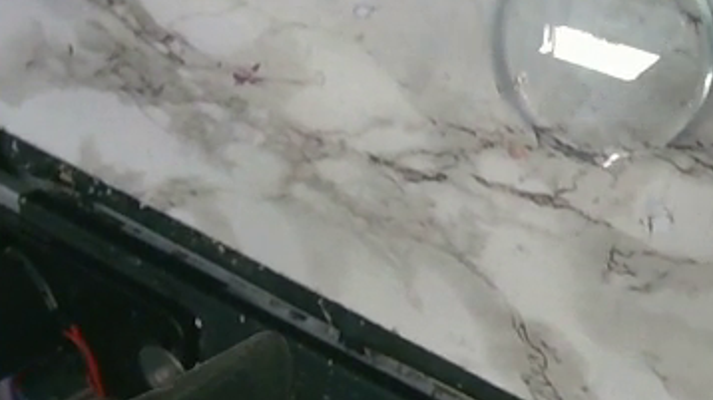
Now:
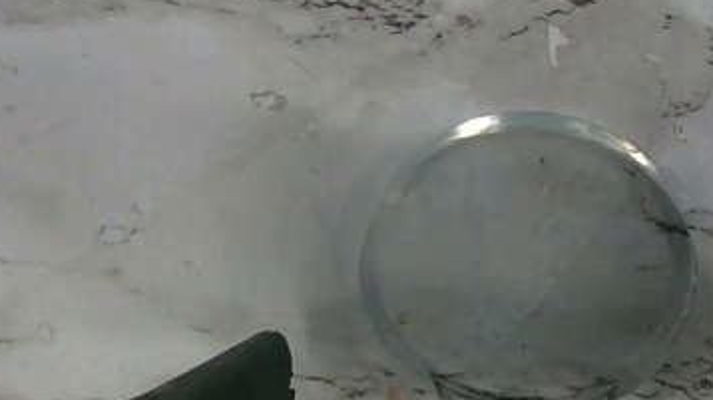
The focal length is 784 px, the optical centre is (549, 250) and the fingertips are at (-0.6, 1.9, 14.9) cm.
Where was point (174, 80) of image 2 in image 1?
out of view
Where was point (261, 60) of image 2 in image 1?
out of view
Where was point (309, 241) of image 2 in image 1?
[468, 20]
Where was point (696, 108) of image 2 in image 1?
out of view
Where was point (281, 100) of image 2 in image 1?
out of view
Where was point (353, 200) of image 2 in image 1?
out of view
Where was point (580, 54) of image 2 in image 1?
out of view
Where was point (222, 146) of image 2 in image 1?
out of view
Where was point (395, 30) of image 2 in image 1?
out of view
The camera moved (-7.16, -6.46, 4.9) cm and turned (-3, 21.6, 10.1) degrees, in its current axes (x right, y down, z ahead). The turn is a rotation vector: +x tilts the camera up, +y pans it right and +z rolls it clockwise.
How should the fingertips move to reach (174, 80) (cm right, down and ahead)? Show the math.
Same point in image 1: out of view, so can't triangulate
Estimated depth ≈ 13.6 cm
Right of the camera = (x − centre x) × depth ÷ focal length = (174 − 549) × 13.6 ÷ 784 = -6.5 cm
Down from the camera = (y − centre y) × depth ÷ focal length = (80 − 250) × 13.6 ÷ 784 = -2.9 cm
Offset = (right, down, depth) − fingertips = (-6.5, -2.9, 13.6) − (-0.6, 1.9, 14.9) = (-5.9, -4.8, -1.3) cm
Would closing now pinch that exact spot? no
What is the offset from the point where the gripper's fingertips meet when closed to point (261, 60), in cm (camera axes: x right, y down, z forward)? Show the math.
Same point in image 1: out of view, so can't triangulate
Estimated depth ≈ 13.5 cm
Right of the camera = (x − centre x) × depth ÷ focal length = (261 − 549) × 13.5 ÷ 784 = -5.0 cm
Down from the camera = (y − centre y) × depth ÷ focal length = (60 − 250) × 13.5 ÷ 784 = -3.3 cm
Offset = (right, down, depth) − fingertips = (-5.0, -3.3, 13.5) − (-0.6, 1.9, 14.9) = (-4.4, -5.2, -1.4) cm
Would closing now pinch that exact spot? no
